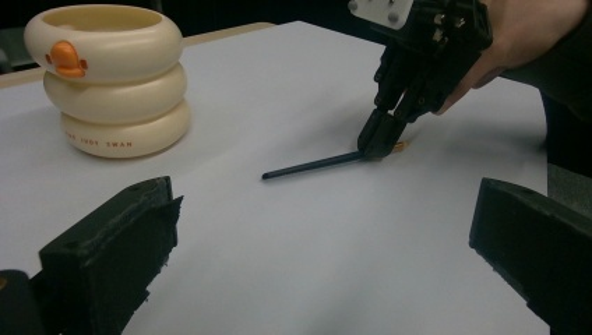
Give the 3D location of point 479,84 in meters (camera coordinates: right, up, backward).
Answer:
(0.160, 0.073, -0.262)

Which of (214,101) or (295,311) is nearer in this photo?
(295,311)

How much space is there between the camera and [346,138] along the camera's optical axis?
0.32 m

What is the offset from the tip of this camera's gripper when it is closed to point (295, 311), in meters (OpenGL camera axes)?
(-0.010, -0.075, -0.060)

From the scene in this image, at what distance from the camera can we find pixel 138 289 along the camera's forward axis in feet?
0.22

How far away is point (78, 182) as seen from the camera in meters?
0.23

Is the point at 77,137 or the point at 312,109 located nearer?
the point at 77,137

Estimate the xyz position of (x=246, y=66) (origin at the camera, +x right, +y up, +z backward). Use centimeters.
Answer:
(-7.3, 14.8, -44.1)

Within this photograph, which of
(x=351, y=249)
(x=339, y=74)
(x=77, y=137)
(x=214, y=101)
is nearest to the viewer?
(x=351, y=249)

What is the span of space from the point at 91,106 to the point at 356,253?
8.47 inches

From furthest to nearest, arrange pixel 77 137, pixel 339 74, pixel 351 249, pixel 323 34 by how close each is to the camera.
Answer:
pixel 323 34
pixel 339 74
pixel 77 137
pixel 351 249

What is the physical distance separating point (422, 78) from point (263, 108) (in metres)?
0.18

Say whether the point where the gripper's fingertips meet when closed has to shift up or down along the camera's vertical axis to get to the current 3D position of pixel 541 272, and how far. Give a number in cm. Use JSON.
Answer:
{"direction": "down", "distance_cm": 1.7}

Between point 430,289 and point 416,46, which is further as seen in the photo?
point 416,46

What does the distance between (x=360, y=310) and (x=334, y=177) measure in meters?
0.12

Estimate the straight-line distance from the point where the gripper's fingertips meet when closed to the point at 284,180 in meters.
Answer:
0.15

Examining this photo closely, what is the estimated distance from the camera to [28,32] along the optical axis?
0.20 meters

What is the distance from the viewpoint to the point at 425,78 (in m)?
0.23

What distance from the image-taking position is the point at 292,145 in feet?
0.99

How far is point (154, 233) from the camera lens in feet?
0.24

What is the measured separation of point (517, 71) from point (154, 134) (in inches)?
12.34

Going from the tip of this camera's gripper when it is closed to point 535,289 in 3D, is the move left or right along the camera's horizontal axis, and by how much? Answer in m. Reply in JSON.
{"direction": "right", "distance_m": 0.048}

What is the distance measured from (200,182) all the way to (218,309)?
0.355ft

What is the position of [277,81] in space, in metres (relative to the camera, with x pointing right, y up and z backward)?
(-0.026, 0.118, -0.415)

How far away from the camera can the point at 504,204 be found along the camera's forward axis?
79 mm

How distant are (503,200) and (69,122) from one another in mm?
279

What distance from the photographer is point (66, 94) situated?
213 mm
